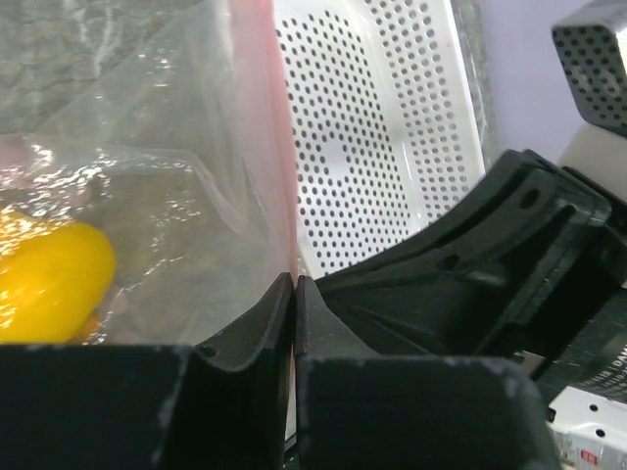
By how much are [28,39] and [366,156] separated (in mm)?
298

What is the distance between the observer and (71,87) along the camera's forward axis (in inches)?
10.06

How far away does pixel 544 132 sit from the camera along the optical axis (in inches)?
22.64

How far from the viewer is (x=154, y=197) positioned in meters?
0.293

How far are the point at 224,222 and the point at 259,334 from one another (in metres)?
0.251

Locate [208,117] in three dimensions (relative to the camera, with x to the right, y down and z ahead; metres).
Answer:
(-0.084, -0.097, 0.310)

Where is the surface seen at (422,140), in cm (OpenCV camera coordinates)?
(12.3, -10.8, 42.7)

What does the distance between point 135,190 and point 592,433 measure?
18.06 inches

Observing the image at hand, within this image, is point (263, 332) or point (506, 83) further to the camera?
point (506, 83)

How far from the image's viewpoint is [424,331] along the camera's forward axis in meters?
0.153

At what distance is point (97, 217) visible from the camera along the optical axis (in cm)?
27.1

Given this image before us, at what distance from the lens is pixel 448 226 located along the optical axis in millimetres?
151

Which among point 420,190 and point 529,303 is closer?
point 529,303

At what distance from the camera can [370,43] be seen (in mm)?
403

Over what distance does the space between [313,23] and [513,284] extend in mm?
325

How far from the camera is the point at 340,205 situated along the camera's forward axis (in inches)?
15.67

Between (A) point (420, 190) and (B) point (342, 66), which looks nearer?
(B) point (342, 66)
